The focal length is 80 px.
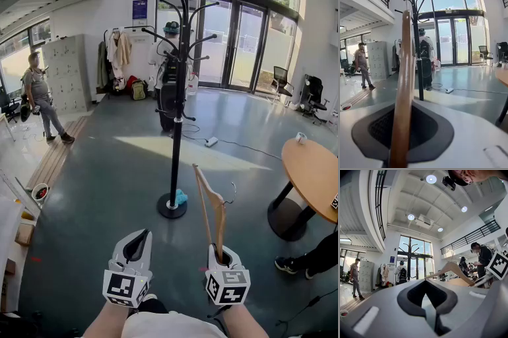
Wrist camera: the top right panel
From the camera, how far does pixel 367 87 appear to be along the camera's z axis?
2.684 metres

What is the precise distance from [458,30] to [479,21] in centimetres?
124.3

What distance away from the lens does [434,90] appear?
7.506 ft

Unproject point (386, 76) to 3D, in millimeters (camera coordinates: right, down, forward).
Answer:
(-1707, -297, 3595)

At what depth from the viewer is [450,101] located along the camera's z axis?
6.009 ft

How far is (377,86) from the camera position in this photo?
2.639 m

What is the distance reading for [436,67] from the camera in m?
3.683

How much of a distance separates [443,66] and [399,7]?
358.4 cm

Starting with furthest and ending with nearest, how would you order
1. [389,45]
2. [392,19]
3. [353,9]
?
[389,45] > [392,19] > [353,9]

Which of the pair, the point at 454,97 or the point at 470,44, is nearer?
the point at 454,97

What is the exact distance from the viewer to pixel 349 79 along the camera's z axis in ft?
11.649

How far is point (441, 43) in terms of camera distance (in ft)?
11.933

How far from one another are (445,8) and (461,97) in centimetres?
382.5

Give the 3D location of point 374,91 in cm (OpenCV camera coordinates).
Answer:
(-146.3, 28.6, 232.4)

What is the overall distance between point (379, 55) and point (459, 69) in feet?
11.758

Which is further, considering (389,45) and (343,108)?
(389,45)

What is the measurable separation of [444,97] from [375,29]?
13.555 ft

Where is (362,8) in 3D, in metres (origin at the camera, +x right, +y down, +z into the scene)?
(-1.532, -1.845, 1.191)

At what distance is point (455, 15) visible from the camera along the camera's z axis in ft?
9.905

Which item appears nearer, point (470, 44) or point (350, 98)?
point (350, 98)

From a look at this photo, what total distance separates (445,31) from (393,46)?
250.9 centimetres

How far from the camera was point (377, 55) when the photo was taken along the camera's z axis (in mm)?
3204

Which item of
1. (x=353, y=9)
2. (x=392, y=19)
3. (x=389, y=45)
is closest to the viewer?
(x=353, y=9)
